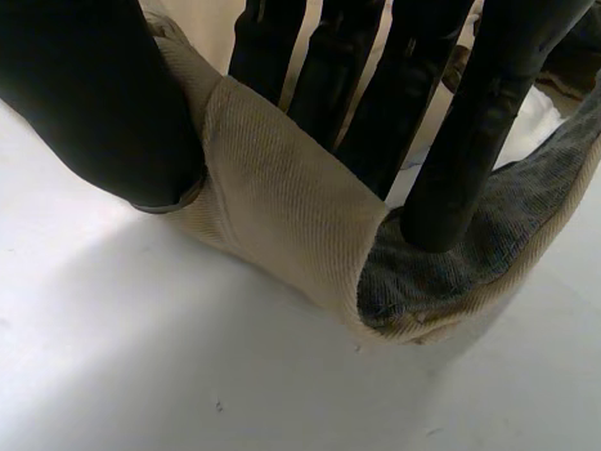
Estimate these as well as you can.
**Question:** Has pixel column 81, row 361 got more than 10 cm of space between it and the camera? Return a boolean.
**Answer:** True

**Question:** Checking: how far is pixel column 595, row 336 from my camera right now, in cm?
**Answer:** ~27.1 cm.

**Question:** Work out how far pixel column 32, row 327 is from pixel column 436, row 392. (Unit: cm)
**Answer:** ~19.5 cm.

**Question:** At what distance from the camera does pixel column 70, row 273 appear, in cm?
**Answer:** ~24.8 cm.

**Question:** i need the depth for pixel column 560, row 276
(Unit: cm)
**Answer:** ~28.7 cm.

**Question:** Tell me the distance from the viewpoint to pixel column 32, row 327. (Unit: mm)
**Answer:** ~233 mm.

